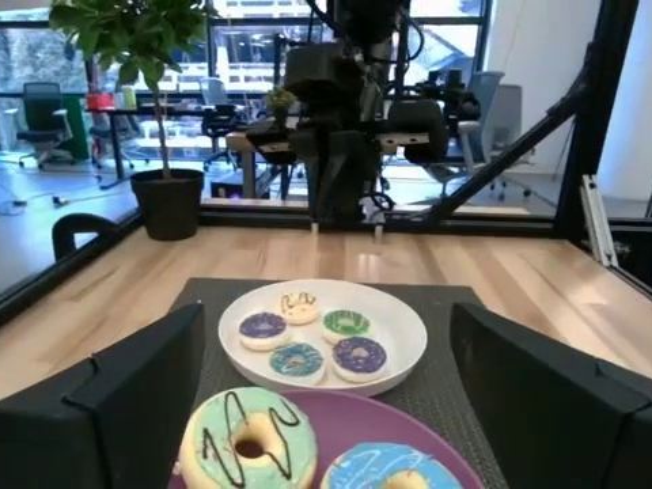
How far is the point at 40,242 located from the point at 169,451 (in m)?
3.46

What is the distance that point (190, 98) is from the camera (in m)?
3.81

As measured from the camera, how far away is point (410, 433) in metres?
0.30

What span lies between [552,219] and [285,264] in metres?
0.49

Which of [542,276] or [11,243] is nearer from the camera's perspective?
[542,276]

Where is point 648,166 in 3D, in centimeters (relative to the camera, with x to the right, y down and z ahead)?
(258.2, -62.7, 372.6)

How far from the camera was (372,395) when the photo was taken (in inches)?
14.16

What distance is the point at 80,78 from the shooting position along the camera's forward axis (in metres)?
4.24

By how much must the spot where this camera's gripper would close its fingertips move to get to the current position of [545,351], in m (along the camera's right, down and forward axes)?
(0.037, -0.002, -0.031)

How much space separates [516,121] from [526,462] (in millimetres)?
4573

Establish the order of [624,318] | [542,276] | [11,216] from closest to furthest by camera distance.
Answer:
[624,318]
[542,276]
[11,216]

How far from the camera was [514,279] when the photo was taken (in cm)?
60.4

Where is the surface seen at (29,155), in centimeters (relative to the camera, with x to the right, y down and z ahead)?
(-315.9, -94.9, 442.3)

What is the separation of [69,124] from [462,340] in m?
5.18

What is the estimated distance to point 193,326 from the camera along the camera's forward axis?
9.4cm

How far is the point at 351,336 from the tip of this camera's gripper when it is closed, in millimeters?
308

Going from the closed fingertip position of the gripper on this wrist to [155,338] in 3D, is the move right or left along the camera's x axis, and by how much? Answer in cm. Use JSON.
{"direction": "left", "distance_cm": 3.4}

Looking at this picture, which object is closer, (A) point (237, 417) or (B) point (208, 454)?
(B) point (208, 454)

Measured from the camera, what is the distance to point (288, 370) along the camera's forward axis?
35.9 centimetres

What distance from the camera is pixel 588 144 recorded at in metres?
0.71

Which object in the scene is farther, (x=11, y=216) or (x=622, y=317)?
(x=11, y=216)

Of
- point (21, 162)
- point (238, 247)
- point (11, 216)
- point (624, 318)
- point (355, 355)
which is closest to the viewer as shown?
point (355, 355)

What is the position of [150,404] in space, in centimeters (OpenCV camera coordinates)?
(-3.0, 2.8, 7.3)

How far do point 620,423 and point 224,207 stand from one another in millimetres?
786

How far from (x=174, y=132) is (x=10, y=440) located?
162.85 inches

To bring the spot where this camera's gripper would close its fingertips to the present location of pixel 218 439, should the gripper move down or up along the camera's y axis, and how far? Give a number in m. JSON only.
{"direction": "down", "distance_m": 0.094}

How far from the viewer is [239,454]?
255mm
